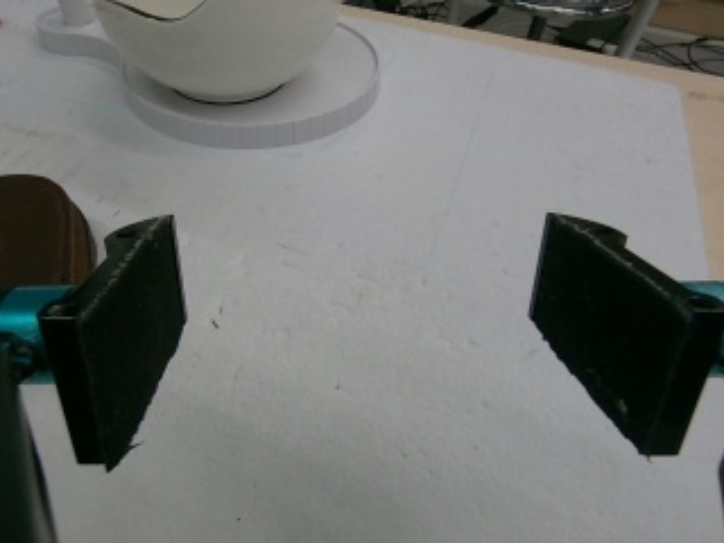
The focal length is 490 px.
<question>Estimate the real-world distance between the spot at x=82, y=426 and the spot at x=96, y=109.</question>
<answer>roughly 0.276 m</answer>
<question>Compare the spot at x=82, y=426 with the spot at x=96, y=109: which one is closer to the camera?</question>
<answer>Looks like the spot at x=82, y=426.</answer>
<question>Estimate how far from the lens the spot at x=573, y=412 is.</question>
<answer>That's 0.183 m.</answer>
<question>What is the distance between the camera and the spot at x=682, y=80?</question>
<answer>I'd say 0.414 m.</answer>
<question>Give me the depth of the spot at x=530, y=345.</question>
<answer>0.201 m or so.</answer>
